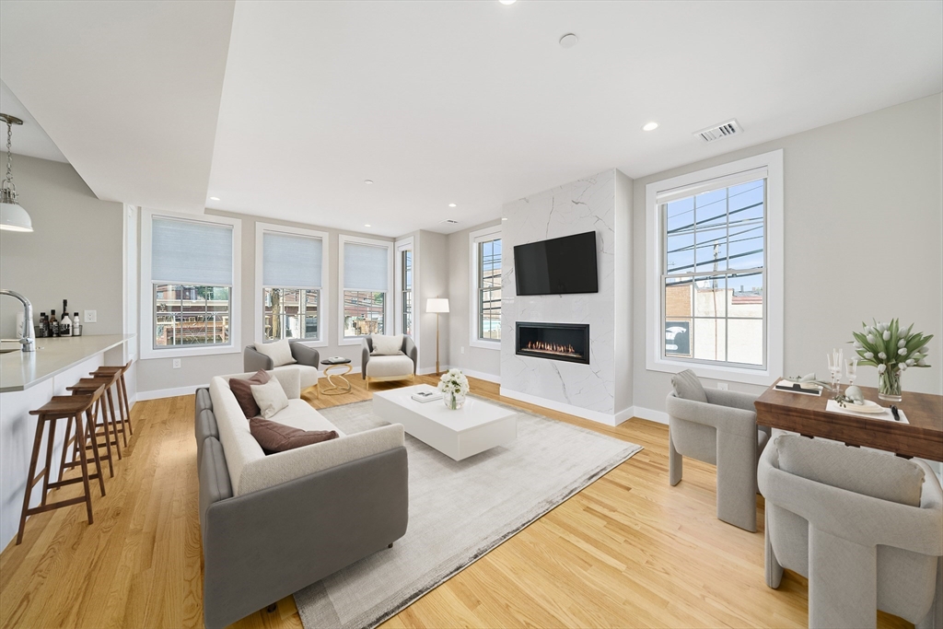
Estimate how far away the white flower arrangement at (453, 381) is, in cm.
319.1
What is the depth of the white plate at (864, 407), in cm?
170.5
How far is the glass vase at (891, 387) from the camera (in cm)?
189.6
